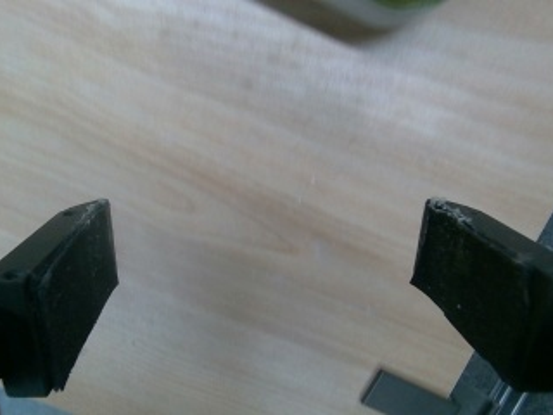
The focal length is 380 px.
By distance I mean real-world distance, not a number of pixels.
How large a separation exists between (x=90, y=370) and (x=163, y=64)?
15.1 centimetres

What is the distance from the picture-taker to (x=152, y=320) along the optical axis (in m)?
0.176

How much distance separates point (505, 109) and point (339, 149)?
0.071 meters

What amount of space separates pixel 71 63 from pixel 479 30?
0.560 ft

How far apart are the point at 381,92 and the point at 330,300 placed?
9.5 centimetres

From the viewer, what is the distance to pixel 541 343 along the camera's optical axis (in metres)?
0.069

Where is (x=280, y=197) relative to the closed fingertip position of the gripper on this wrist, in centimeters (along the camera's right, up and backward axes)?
(0.2, 1.1, -5.6)

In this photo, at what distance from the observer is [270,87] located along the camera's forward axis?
0.160 m

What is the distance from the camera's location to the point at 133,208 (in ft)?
0.544

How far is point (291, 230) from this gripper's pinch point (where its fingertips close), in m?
0.059

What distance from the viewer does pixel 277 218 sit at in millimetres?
170

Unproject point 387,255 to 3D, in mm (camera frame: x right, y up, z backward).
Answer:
(50, -22, -175)

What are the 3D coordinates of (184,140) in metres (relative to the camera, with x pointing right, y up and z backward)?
(-0.041, 0.029, -0.162)

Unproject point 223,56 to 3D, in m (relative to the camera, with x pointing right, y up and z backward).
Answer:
(-0.022, 0.064, -0.157)

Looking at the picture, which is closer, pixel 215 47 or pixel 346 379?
pixel 215 47

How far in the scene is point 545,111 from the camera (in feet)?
0.547

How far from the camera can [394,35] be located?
0.159 metres

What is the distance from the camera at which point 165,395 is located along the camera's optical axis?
183 millimetres

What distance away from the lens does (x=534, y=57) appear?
0.163 metres

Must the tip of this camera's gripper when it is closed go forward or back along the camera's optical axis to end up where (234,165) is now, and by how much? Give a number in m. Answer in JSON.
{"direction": "forward", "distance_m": 0.052}

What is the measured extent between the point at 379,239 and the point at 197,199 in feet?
0.274

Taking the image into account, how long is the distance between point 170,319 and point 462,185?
0.479ft

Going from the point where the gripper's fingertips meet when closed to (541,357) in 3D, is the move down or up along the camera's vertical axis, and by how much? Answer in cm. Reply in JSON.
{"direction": "down", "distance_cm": 2.0}

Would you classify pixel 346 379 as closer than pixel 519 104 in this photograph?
No
